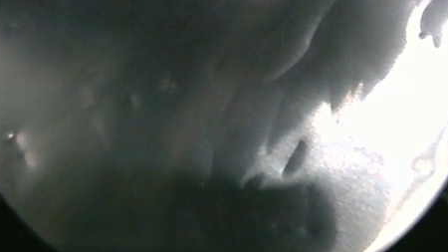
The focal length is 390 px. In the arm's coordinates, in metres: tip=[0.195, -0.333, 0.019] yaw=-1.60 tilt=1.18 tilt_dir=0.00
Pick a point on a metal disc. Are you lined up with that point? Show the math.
Metal disc: pixel (224, 70)
Going straight down, the gripper lands at: (231, 129)
Error right in the image ≈ 0.006 m
Error up in the image ≈ -0.008 m, ignoring height (the point only appears above the landing spot because of the viewpoint)
Image right, in the arm's axes = (cos(yaw), sin(yaw)) = (cos(-1.60), sin(-1.60)) = (-0.029, -1.000)
Image up, in the arm's axes = (-sin(yaw), cos(yaw)) = (1.000, -0.029)
Move = error right × image right + error up × image up = 0.006 × (-0.029, -1.000) + (-0.008) × (1.000, -0.029) = (-0.008, -0.006) m
Target = tip + move = (0.195, -0.333) + (-0.008, -0.006) = (0.187, -0.339) m
Length of the move = √((-0.008)² + (-0.006)²) = 0.010 m
Lined up (within 0.02 m)? 0.010 < 0.02, so yes
